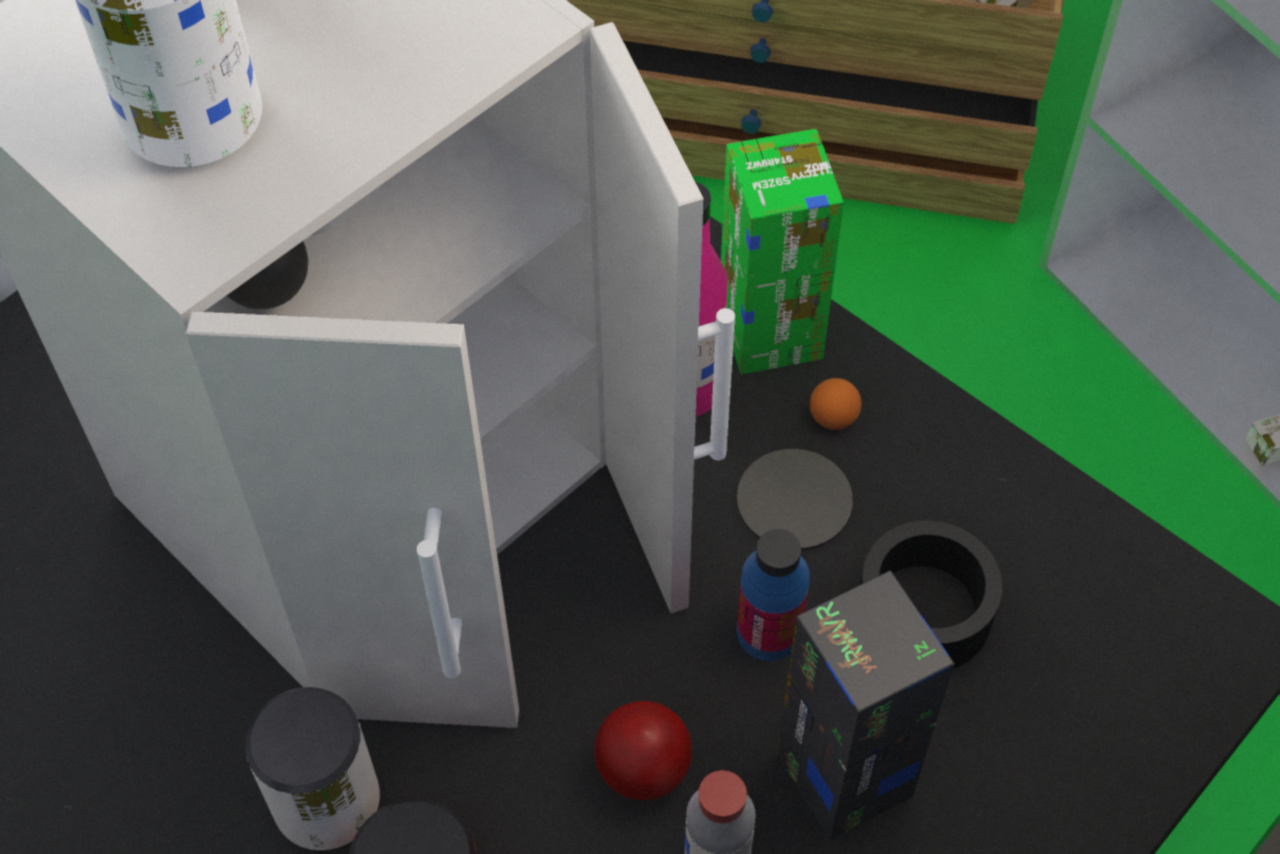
Estimate the distance that separates the bottle at pixel (772, 595) and pixel (483, 498). Round it.
=> 0.3 m
What's the camera depth reading for pixel (673, 466)? Round it.
=> 1.2 m
What's the distance from my viewpoint to the coaster at pixel (795, 496)? Round it.
=> 1.4 m
What's the distance to the box at pixel (780, 248) from the camera position? Round it.
=> 1.4 m
How far does the camera sit from pixel (484, 667)? Round it.
=> 1.2 m
From this vantage point, how far off is the ball at pixel (643, 750)? Round it.
=> 1.2 m
I need to know if the bottle at pixel (772, 595) is closer than 3.1 m to the camera. Answer yes or no.
=> yes
